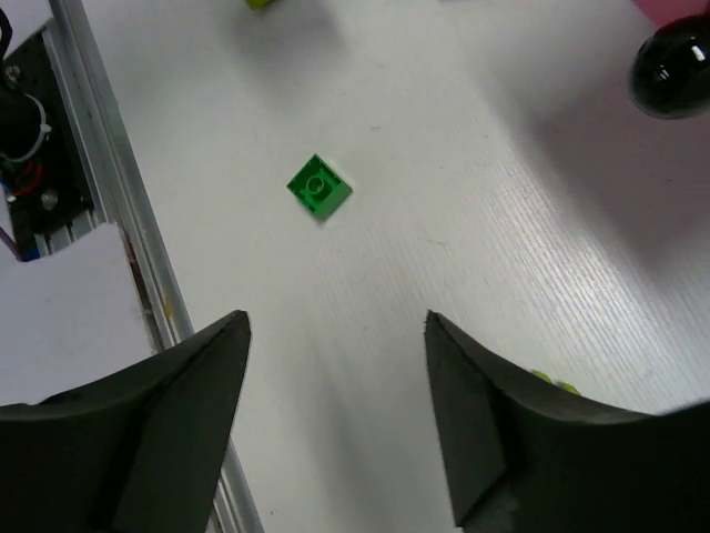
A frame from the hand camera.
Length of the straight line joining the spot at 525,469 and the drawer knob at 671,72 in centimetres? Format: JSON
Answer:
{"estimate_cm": 15}
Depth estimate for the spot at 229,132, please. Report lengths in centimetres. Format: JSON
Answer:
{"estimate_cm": 36}
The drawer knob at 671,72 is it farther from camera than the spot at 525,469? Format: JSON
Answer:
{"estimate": true}
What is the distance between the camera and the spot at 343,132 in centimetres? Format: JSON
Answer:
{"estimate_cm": 32}
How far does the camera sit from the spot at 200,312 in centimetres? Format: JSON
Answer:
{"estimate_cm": 35}
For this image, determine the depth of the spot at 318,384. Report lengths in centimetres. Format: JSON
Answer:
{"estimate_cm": 31}
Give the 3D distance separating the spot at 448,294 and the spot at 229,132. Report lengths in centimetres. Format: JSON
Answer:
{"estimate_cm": 22}
